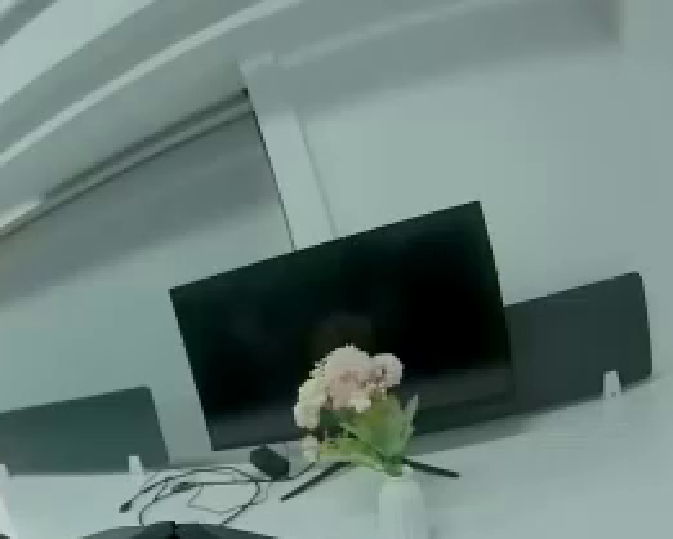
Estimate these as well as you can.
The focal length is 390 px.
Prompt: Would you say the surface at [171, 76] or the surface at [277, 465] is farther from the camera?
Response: the surface at [171, 76]

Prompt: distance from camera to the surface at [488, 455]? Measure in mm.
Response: approx. 724mm

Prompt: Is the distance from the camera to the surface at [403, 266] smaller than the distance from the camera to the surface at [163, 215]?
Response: yep

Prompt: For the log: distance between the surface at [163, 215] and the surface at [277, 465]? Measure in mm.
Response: approx. 828mm

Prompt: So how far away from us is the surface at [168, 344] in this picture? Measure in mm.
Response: approx. 1127mm

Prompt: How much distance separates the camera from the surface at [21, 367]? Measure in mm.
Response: approx. 1158mm

